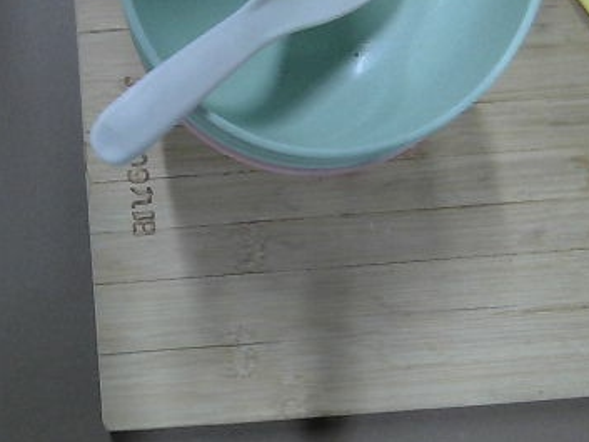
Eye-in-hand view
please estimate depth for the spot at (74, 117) about 34.8 centimetres
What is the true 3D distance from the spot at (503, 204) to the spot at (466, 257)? about 2.8 centimetres
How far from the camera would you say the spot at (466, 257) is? about 34.2 centimetres
